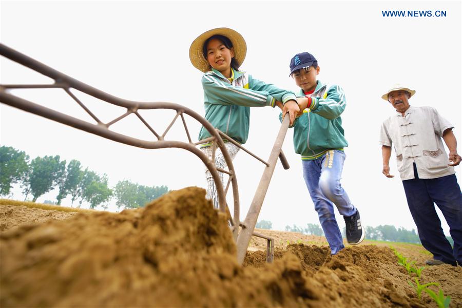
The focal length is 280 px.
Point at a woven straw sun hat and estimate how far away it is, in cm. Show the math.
Position in the image: (207, 34)
Edge pixels: (189, 54), (245, 40)
Apparent size = √((245 - 189)² + (54 - 40)²) = 58 px
Physical size ≈ 37.1 cm
Distance = focal length × physical size / apparent size = 280 × 37.1 / 58 = 179.1 cm
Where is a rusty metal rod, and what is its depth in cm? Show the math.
Position in the image: (261, 193)
Edge pixels: (238, 261), (287, 116)
Apparent size = √((287 - 238)² + (261 - 116)²) = 153 px
Physical size ≈ 70.4 cm
Distance = focal length × physical size / apparent size = 280 × 70.4 / 153 = 128.8 cm
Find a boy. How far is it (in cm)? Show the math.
Position in the image: (324, 151)
Edge pixels: (305, 52), (342, 248)
Apparent size = √((342 - 305)² + (248 - 52)²) = 199 px
Physical size ≈ 134.3 cm
Distance = focal length × physical size / apparent size = 280 × 134.3 / 199 = 189.0 cm
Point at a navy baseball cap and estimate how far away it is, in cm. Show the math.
Position in the image: (302, 61)
Edge pixels: (290, 66), (313, 56)
Apparent size = √((313 - 290)² + (66 - 56)²) = 25 px
Physical size ≈ 18.0 cm
Distance = focal length × physical size / apparent size = 280 × 18.0 / 25 = 201.6 cm
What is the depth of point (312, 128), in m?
1.960
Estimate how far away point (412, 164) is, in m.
2.113
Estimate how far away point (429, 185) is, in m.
2.046
